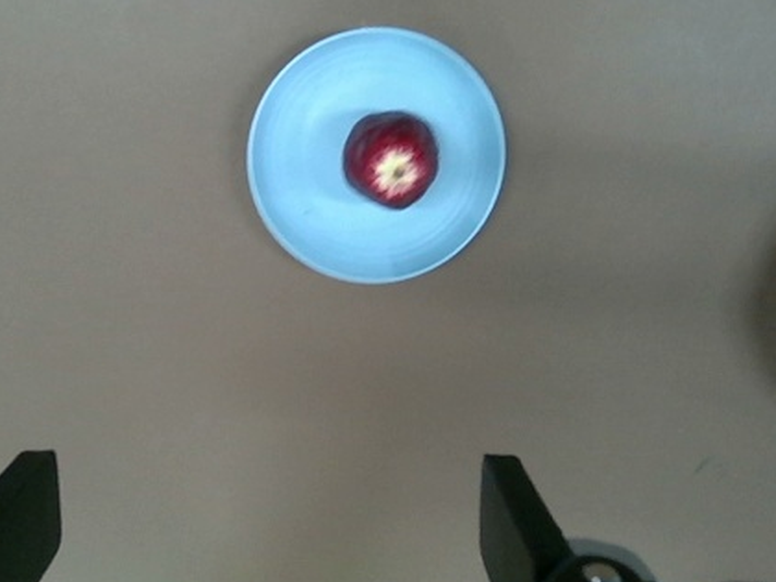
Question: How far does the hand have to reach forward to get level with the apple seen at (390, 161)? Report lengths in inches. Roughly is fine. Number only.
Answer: 13

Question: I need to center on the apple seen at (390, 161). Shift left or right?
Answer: right

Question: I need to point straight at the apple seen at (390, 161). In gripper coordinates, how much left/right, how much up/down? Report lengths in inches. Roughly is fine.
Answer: 2 to the right / 3 up

